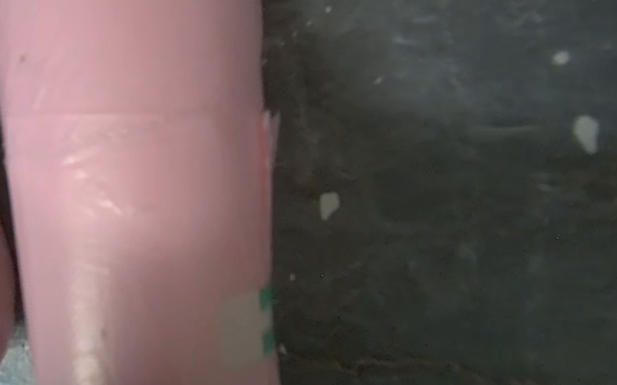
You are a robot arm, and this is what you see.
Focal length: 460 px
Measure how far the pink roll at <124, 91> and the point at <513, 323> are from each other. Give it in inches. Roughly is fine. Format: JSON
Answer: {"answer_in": 4}
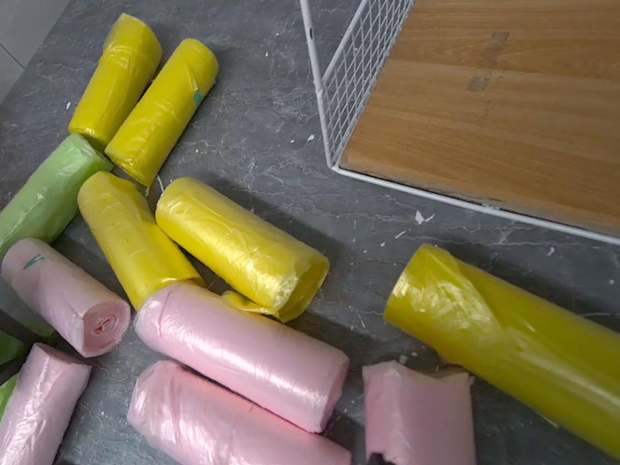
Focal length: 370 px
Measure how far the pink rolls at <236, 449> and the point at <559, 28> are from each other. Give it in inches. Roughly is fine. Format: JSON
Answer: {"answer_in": 13}
